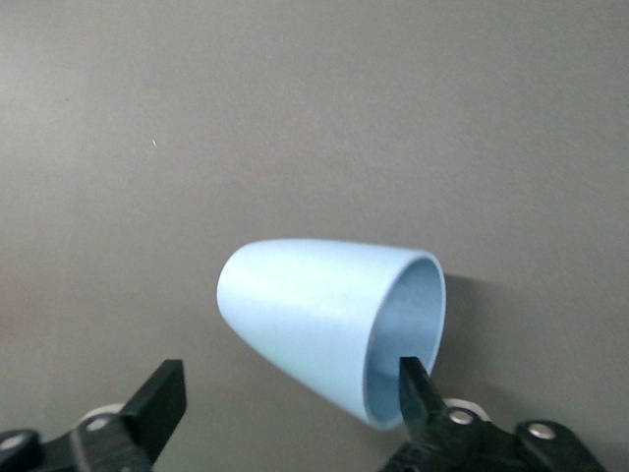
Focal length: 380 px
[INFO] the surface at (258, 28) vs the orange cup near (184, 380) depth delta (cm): Orange cup not found
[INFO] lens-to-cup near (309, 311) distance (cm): 15.9
